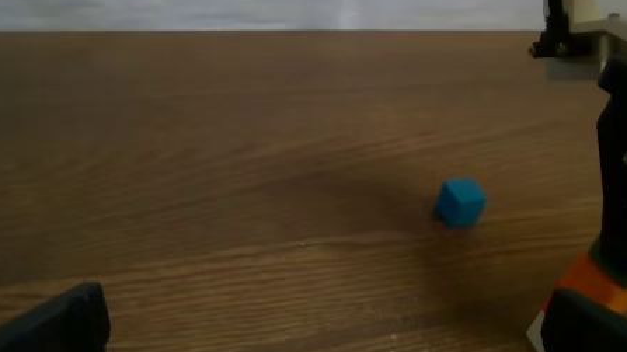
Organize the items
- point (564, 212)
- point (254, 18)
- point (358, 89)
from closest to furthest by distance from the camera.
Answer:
point (564, 212)
point (358, 89)
point (254, 18)

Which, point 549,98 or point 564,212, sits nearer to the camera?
point 564,212

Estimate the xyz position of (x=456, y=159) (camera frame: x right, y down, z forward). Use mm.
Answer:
(139, -17, 437)

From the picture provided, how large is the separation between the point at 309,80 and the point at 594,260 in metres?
0.356

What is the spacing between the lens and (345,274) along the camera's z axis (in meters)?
0.317

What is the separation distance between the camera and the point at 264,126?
0.445 m

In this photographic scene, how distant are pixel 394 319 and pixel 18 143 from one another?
1.099 feet

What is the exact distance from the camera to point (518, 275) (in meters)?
0.333

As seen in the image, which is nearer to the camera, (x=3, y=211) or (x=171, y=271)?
(x=171, y=271)

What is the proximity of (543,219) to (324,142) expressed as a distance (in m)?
0.203

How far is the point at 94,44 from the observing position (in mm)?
537

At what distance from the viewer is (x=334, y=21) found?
64.6 centimetres

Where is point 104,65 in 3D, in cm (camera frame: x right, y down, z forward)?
(-23.2, -12.4, 50.1)

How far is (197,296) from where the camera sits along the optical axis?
0.292 meters

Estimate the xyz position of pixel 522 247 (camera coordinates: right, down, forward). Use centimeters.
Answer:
(16.3, 5.5, 35.5)

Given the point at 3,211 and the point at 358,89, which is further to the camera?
the point at 358,89

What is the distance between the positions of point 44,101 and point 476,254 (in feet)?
1.355

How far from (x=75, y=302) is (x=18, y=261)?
0.252 m

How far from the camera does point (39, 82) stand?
0.460 m

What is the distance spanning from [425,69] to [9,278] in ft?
1.610

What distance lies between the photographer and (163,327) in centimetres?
27.3

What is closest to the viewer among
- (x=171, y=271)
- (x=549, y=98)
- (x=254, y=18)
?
(x=171, y=271)

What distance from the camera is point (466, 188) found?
1.191ft
